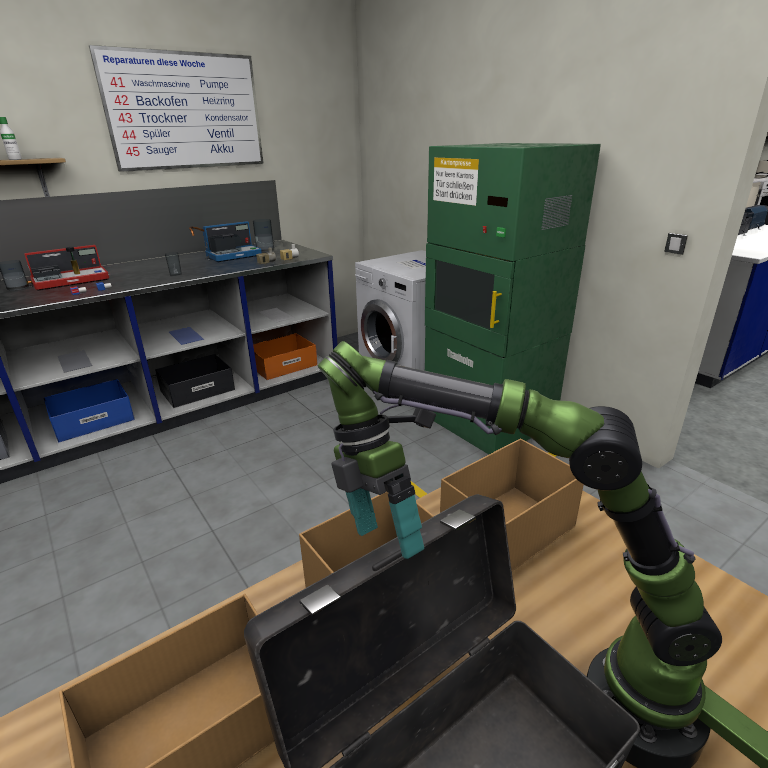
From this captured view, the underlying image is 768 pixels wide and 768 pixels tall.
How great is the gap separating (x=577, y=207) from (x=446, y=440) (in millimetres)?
1407

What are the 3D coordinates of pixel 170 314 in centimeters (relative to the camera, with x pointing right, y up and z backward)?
(-147.5, 48.0, -348.1)

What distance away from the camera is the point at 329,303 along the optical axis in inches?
136.08

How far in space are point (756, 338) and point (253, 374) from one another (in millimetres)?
3464

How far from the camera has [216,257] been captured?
10.352 feet

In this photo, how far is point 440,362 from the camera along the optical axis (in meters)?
2.92

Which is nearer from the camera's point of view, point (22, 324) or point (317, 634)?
point (317, 634)

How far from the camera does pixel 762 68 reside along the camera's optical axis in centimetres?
187.2

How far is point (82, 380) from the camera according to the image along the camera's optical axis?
3294 mm

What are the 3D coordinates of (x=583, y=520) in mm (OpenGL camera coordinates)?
(467, -319, -1179)

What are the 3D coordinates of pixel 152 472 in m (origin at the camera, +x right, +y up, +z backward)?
(-1.247, -0.477, -2.713)

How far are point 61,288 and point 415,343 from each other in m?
1.98

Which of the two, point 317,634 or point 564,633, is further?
point 564,633

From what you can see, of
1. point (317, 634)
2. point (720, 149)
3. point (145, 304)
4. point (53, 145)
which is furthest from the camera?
point (145, 304)

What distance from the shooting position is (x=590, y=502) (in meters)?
1.24

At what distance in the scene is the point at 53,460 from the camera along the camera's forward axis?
276.4 cm

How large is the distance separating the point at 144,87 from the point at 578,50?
94.56 inches

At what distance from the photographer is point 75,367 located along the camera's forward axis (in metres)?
2.75

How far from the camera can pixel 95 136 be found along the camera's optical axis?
291.3cm

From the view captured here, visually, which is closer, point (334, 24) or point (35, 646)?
point (35, 646)

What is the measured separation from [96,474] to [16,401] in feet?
1.74

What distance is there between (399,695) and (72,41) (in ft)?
11.40

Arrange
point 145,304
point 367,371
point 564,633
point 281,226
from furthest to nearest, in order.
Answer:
1. point 281,226
2. point 145,304
3. point 564,633
4. point 367,371
